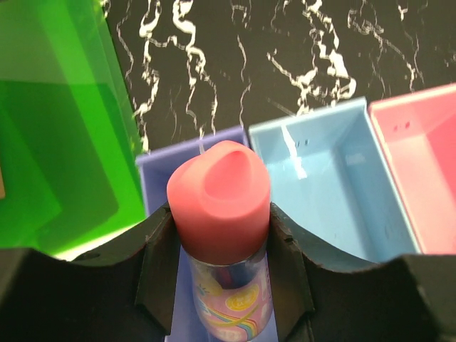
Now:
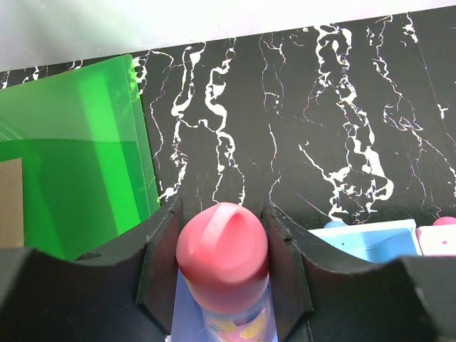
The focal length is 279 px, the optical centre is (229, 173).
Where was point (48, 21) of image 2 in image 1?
out of view
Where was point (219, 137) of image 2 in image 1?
[189, 53]
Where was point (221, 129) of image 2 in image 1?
[190, 45]
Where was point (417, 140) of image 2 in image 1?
[378, 41]
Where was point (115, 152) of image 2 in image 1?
[84, 76]
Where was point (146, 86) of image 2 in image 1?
[110, 9]
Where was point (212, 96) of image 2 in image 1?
[180, 14]
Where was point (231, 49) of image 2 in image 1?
out of view
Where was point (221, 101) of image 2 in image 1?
[190, 18]
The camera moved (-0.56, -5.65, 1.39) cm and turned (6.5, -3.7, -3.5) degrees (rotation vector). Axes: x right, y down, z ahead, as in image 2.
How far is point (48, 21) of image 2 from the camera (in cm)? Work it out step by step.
Match in image 1: out of view, so can't triangulate
Depth by eye ≈ 32.1 cm
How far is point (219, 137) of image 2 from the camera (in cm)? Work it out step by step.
Match in image 1: (189, 53)
Lens distortion: small
With the camera's turn undone = (189, 53) rotated by (-6.5, 3.7, 3.5) degrees = (215, 88)
Disparity in y = 88 − 137 = -49 px
Pixels from centre = 88 − 173 = -85 px
Depth = (focal length × move down − pixels from centre × move ahead) ÷ disparity = (279 × (-5.65) − (-85) × 1.39) ÷ (-49) = (-1576.35 − (-118.15)) ÷ (-49) = -1458.2 ÷ (-49) = 29.8 cm
